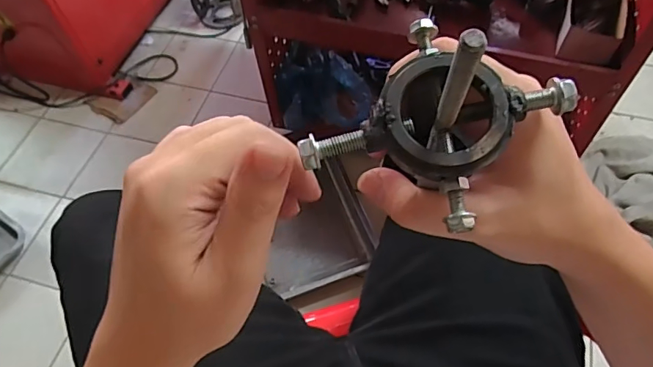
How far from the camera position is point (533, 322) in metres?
0.393

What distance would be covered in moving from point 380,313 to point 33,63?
1119 millimetres

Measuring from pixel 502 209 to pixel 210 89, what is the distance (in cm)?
116.6

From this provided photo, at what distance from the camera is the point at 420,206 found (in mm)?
196

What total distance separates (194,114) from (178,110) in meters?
0.043

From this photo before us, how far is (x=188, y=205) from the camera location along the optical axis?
0.174m

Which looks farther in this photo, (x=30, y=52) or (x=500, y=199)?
(x=30, y=52)

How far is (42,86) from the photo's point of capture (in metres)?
1.223

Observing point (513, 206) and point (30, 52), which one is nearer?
point (513, 206)

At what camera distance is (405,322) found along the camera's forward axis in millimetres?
435

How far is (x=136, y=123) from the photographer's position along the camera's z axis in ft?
3.967

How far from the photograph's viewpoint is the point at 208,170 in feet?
0.582

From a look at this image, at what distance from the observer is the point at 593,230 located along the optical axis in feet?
0.684

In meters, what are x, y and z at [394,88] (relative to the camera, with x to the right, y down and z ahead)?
(0.026, -0.036, 0.179)

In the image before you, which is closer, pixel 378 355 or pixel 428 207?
pixel 428 207

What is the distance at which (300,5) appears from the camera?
89.5 centimetres

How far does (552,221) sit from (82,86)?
50.37 inches

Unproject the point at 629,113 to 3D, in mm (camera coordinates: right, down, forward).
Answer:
(742, -172, 1141)

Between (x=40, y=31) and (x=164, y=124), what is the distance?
33.9cm

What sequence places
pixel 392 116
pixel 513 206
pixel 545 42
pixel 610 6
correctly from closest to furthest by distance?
pixel 392 116 → pixel 513 206 → pixel 610 6 → pixel 545 42

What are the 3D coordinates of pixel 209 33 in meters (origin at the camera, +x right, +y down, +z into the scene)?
(-0.332, -0.428, 1.355)

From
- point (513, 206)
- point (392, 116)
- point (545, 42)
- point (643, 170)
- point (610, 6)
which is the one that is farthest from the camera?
point (643, 170)

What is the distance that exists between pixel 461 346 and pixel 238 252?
0.294 meters
